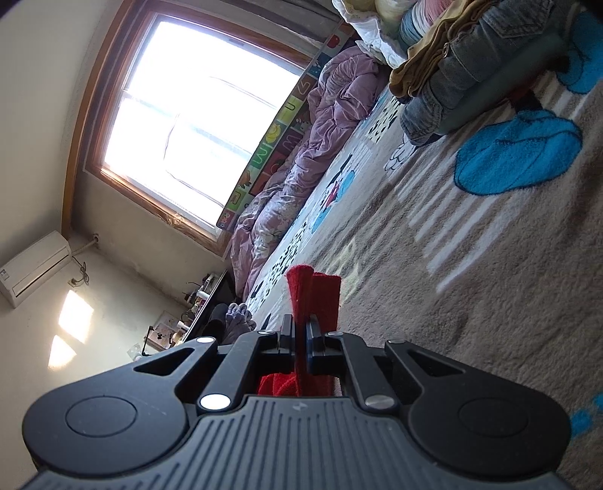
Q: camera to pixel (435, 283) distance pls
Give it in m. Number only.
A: 0.16
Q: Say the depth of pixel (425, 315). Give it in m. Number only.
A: 0.15
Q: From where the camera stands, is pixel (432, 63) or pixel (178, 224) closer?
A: pixel (432, 63)
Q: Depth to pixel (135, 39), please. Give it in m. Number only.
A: 1.41
